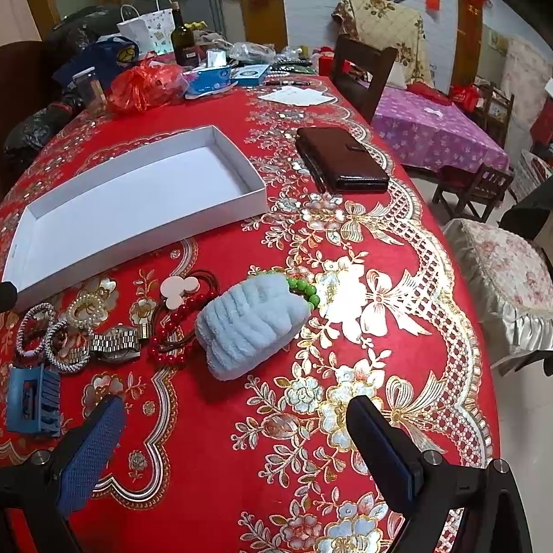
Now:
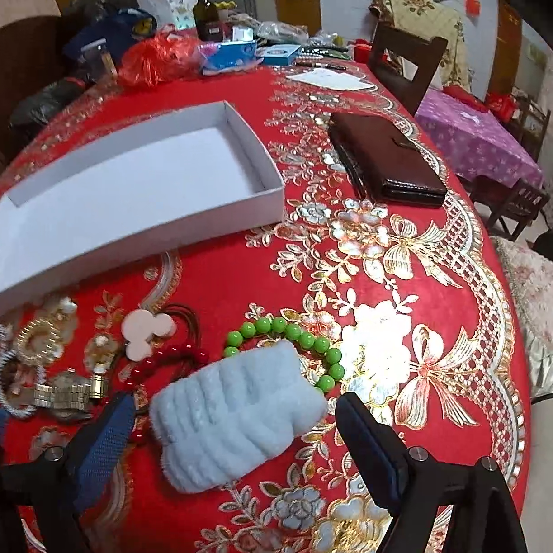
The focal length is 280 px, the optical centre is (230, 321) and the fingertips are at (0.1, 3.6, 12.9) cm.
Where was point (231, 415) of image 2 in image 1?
[252, 310]
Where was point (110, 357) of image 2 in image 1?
[151, 312]
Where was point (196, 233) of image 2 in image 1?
[206, 224]
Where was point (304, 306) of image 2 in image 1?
[287, 264]
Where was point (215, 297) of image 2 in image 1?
[225, 264]
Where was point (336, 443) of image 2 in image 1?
[322, 346]
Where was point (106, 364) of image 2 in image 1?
[149, 317]
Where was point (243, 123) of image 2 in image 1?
[228, 142]
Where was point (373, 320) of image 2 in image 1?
[336, 269]
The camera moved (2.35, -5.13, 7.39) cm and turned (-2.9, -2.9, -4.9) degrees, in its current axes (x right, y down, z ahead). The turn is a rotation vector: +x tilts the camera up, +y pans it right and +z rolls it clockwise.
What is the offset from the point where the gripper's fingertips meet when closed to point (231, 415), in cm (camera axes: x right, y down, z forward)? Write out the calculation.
Match in image 1: (252, 310)
Lens distortion: small
Without the rotation = (252, 310) rotated by (2.9, 2.9, 4.9) degrees = (268, 298)
Shift in y = 298 - 415 = -117 px
Pixels from centre = 298 - 321 = -23 px
Depth = (focal length * move down - pixels from centre * move ahead) / shift = (280 * (-5.13) - (-23) * 7.39) / (-117) = (-1436.4 - (-169.97)) / (-117) = -1266.43 / (-117) = 10.8 cm
Right of the camera = (x - centre x) * depth / focal length = (231 - 230) * 10.8 / 280 = 0.0 cm
Down from the camera = (y - centre y) * depth / focal length = (415 - 321) * 10.8 / 280 = 3.6 cm
From the fingertips = (right, down, depth) - fingertips = (0.0, 3.6, 10.8) - (0.1, 3.6, 12.9) = (-0.1, 0.0, -2.1) cm
Between the fingers? yes
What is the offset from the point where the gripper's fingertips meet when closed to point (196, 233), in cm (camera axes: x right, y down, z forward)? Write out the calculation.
Match in image 1: (206, 224)
Lens distortion: small
Without the rotation = (206, 224) rotated by (2.9, 2.9, 4.9) degrees = (229, 207)
Shift in x = 229 - 196 = 33 px
Pixels from centre = 229 - 230 = -1 px
Depth = (focal length * move right - pixels from centre * move ahead) / shift = (280 * 2.35 - (-1) * 7.39) / 33 = (658 - (-7.39)) / 33 = 665.39 / 33 = 20.2 cm
Right of the camera ~ -2.5 cm
Down from the camera ~ -6.5 cm
From the fingertips = (right, down, depth) - fingertips = (-2.5, -6.5, 20.2) - (0.1, 3.6, 12.9) = (-2.6, -10.1, 7.3) cm
Between the fingers? no
